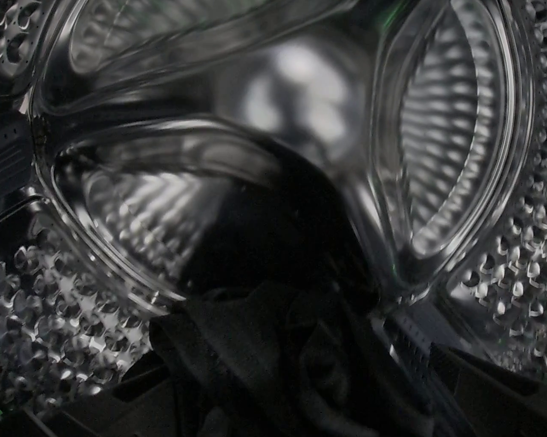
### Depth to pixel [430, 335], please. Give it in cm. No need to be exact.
16 centimeters

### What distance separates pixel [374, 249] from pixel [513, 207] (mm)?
174 millimeters

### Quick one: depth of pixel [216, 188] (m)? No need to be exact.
0.18 meters

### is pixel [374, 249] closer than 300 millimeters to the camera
yep

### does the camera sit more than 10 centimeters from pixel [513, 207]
yep

